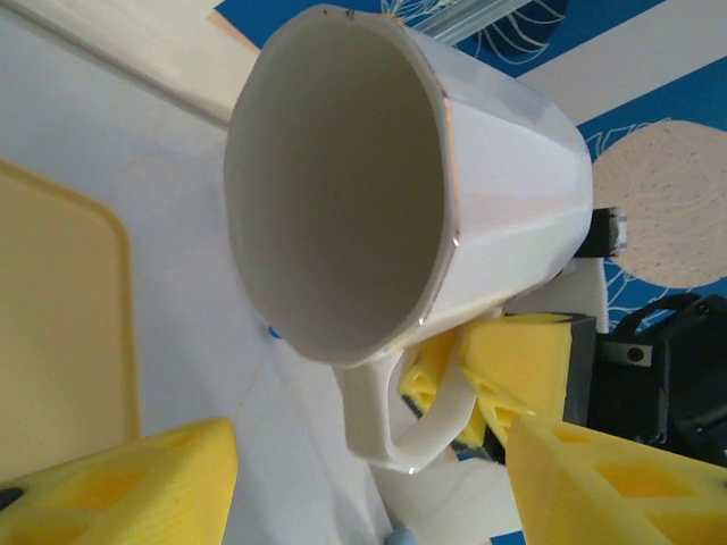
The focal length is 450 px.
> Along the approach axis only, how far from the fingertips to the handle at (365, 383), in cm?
About 2.3 cm, forward only.
